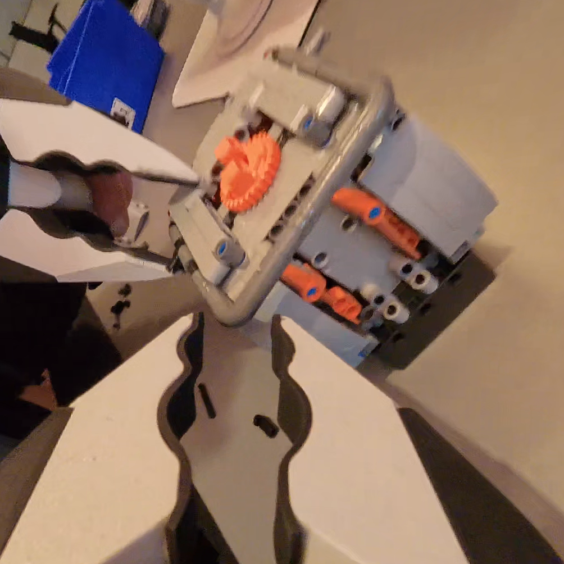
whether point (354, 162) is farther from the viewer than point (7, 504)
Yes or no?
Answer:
Yes.
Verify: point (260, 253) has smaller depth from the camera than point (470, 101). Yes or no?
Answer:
Yes.
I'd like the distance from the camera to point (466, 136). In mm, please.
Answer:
249 millimetres.
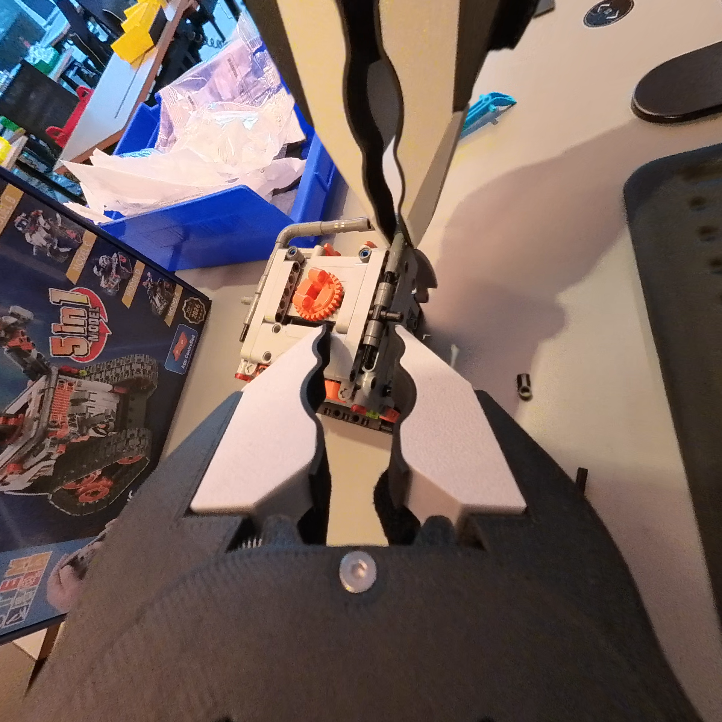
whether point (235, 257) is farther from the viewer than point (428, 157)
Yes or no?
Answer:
Yes.
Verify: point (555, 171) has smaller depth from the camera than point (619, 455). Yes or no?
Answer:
No.
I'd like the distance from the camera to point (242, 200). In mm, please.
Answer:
249 millimetres.
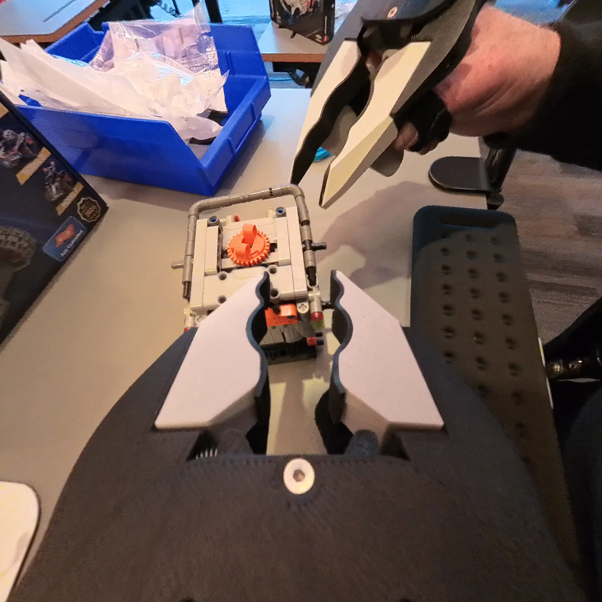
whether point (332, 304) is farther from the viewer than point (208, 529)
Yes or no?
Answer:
Yes.
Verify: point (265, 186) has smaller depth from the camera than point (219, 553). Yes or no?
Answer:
No.
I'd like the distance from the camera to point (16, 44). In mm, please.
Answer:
1425 millimetres.
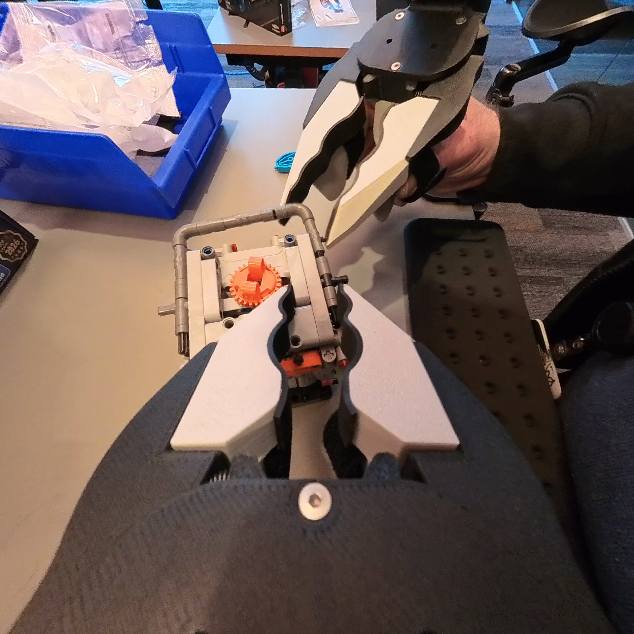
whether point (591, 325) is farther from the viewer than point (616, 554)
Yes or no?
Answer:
Yes.
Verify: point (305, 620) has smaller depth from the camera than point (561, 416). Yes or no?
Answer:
Yes.
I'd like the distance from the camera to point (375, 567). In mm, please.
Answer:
41 millimetres.
